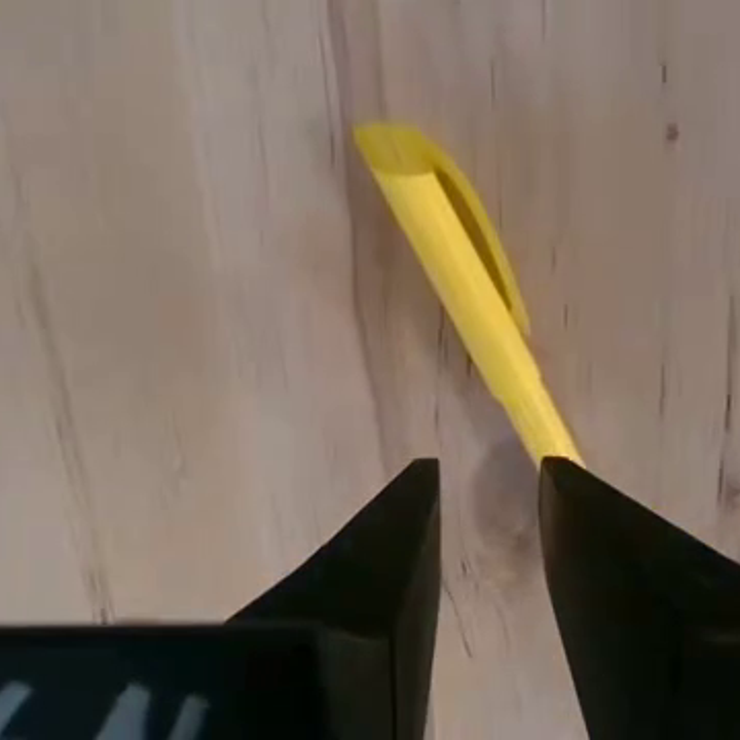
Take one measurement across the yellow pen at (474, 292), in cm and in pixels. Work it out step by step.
Real span ≈ 1.6 cm
Edge pixels: (445, 308), (512, 272)
Apparent span = √((512 − 445)² + (308 − 272)²) = 76 px
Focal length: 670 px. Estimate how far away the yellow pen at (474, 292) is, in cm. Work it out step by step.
Distance from the camera = focal length × real span / apparent span = 670 × 1.6 / 76 = 14.1 cm
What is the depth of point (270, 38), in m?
0.14
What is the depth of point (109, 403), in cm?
16.6
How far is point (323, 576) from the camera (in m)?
0.07
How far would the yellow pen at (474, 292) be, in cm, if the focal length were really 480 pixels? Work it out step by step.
Distance from the camera = focal length × real span / apparent span = 480 × 1.6 / 76 = 10.1 cm
